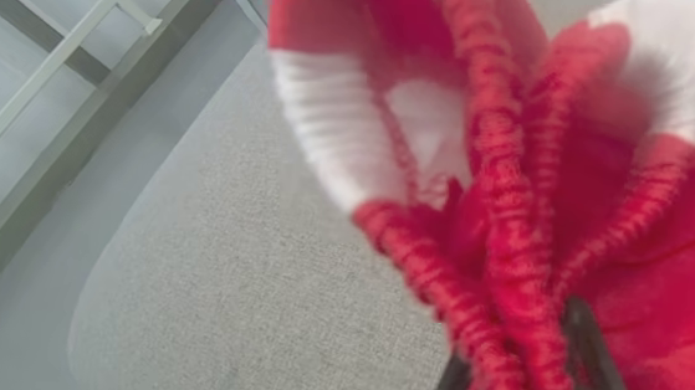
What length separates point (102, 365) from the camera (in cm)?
44.0

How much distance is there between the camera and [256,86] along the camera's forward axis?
0.534 meters

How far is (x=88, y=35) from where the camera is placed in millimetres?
2285

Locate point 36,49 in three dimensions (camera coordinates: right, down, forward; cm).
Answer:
(-93.0, -44.0, 226.7)

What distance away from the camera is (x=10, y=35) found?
2.236 meters

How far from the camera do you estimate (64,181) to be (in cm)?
225.0

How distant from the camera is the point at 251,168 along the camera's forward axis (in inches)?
16.89

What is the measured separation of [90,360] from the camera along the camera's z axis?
458mm

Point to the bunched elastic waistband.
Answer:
(502, 175)

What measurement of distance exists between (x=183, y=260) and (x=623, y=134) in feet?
1.180

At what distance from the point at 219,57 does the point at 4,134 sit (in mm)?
761

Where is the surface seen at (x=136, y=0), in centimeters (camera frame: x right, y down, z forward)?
(-64.8, -61.4, 229.0)

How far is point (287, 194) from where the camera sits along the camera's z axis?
1.215ft
